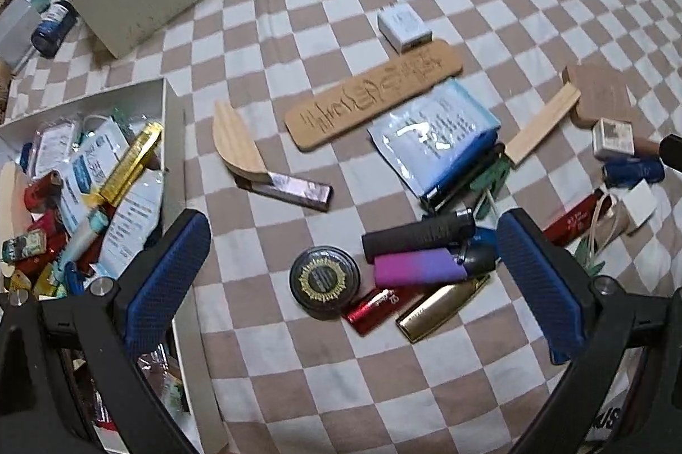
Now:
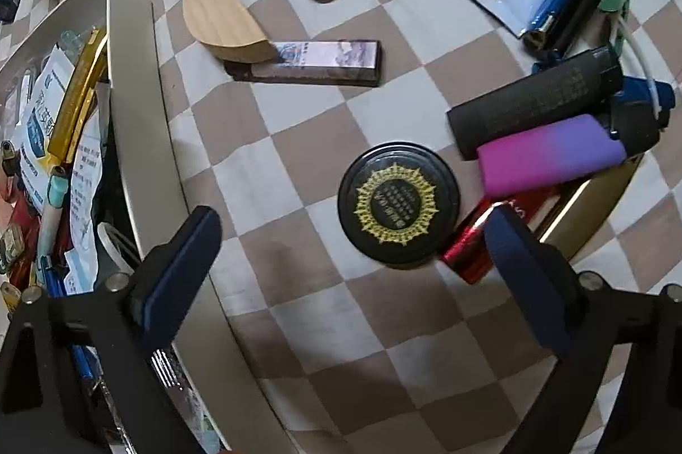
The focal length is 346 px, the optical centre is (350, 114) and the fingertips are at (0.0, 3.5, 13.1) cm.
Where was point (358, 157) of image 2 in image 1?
[306, 249]
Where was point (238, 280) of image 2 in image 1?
[216, 309]
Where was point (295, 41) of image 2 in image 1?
[282, 174]
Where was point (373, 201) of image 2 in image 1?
[310, 275]
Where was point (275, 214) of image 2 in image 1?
[249, 274]
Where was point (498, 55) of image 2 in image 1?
[402, 206]
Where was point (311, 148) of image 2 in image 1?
[279, 239]
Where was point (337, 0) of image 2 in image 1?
[312, 153]
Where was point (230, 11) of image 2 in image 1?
[246, 144]
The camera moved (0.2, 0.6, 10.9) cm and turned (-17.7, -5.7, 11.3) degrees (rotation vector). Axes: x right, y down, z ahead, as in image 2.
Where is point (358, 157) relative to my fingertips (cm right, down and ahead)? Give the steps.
Match in image 1: (306, 249)
Lens distortion: too large to triangulate
Estimated depth ~ 13.8 cm
Right of the camera = (x - centre x) * depth / focal length = (358 - 350) * 13.8 / 346 = 0.3 cm
Down from the camera = (y - centre y) * depth / focal length = (157 - 114) * 13.8 / 346 = 1.7 cm
From the fingertips = (right, down, depth) - fingertips = (0.3, 1.7, 13.8) - (0.0, 3.5, 13.1) = (0.3, -1.8, 0.7) cm
Would closing now pinch that exact spot? maybe
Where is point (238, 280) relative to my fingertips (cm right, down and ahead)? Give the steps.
Match in image 1: (216, 309)
Lens distortion: too large to triangulate
Estimated depth ~ 14.9 cm
Right of the camera ~ -5.5 cm
Down from the camera ~ 8.1 cm
From the fingertips = (right, down, depth) - fingertips = (-5.5, 8.1, 14.9) - (0.0, 3.5, 13.1) = (-5.5, 4.6, 1.8) cm
Would closing now pinch that exact spot? no
